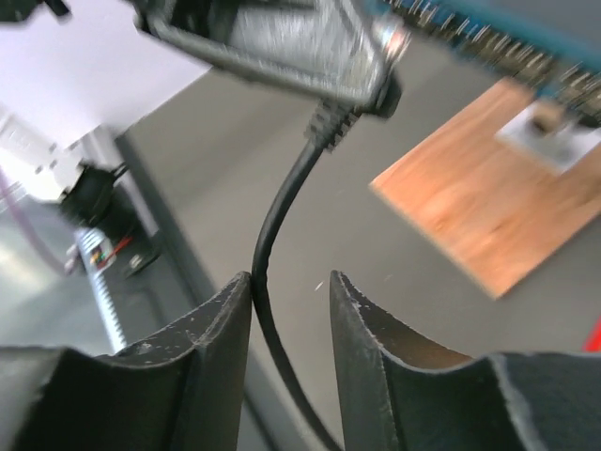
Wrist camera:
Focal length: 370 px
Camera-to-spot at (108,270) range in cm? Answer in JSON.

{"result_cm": 59.9}

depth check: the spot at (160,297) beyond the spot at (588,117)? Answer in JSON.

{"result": true}

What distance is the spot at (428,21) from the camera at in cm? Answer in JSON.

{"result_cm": 24.2}

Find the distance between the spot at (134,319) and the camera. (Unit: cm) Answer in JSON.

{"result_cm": 54.1}

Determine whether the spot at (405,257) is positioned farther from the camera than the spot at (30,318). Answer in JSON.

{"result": false}

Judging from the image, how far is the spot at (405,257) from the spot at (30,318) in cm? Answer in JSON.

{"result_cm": 60.5}

